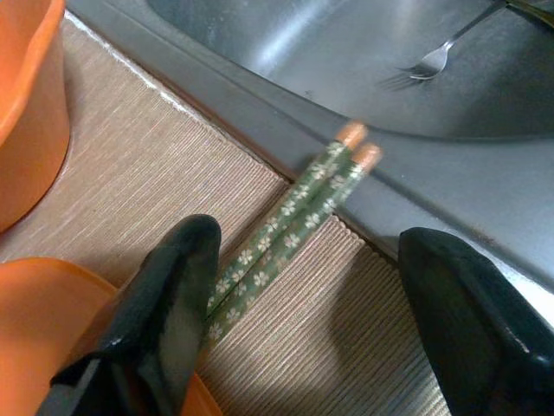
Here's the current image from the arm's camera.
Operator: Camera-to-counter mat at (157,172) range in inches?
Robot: 6.3
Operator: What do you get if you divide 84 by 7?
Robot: Dividing 84 by 7 gives 12.
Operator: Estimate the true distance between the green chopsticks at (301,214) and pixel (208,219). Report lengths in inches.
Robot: 1.2
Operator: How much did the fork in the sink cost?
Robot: Can't tell from the photo.
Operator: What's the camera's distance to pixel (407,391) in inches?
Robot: 3.6
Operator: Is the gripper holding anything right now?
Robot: No, its fingers look open and empty.
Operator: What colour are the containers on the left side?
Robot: The containers on the left are orange.
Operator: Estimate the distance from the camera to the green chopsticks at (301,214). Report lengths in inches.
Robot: 4.4
